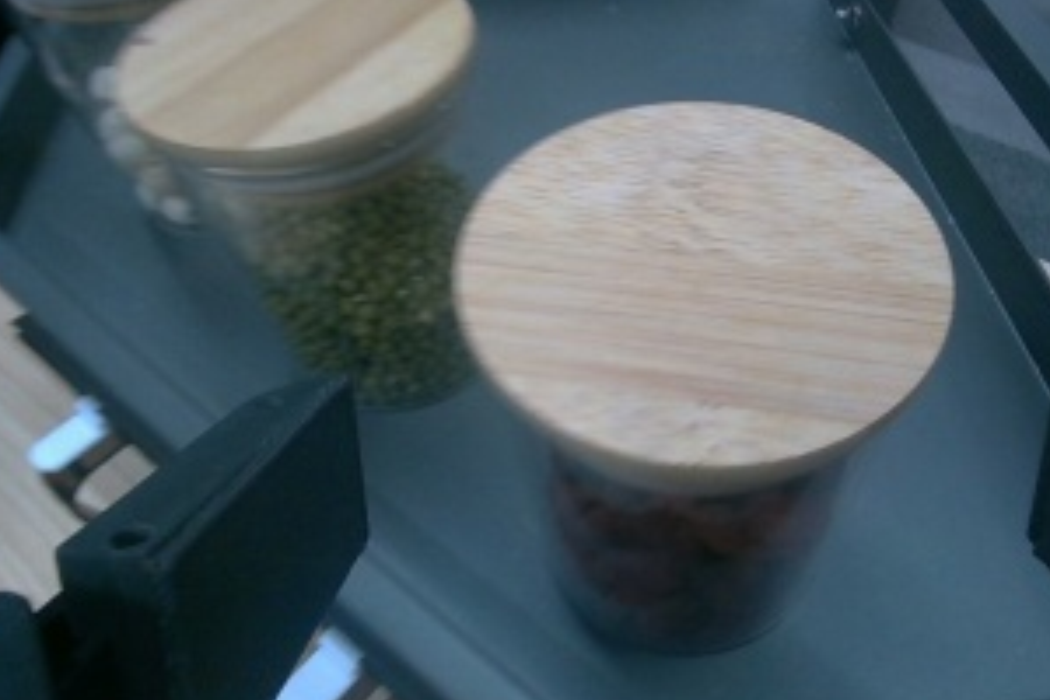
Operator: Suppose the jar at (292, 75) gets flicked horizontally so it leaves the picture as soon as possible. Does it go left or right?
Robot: left
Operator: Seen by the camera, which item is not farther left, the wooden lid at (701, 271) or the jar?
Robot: the wooden lid
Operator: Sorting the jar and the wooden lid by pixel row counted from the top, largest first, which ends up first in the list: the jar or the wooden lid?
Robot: the wooden lid
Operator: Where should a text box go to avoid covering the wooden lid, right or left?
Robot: left
